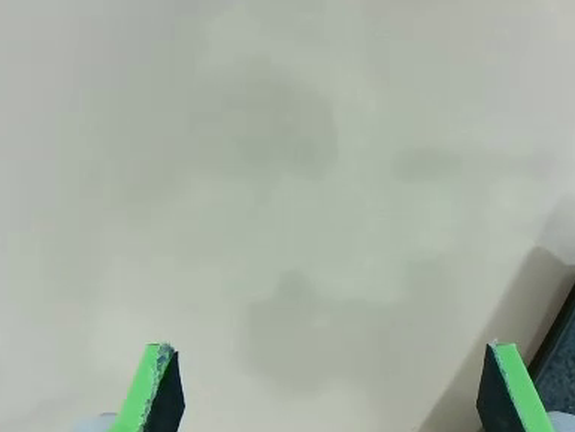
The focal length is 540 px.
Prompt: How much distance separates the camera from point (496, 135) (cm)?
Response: 27.1 cm

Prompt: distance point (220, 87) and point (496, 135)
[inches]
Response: 5.8 in

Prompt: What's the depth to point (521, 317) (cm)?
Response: 26.1 cm

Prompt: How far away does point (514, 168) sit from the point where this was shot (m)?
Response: 0.270 m

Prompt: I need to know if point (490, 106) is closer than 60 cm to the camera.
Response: Yes

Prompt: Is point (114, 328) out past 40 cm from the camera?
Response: No

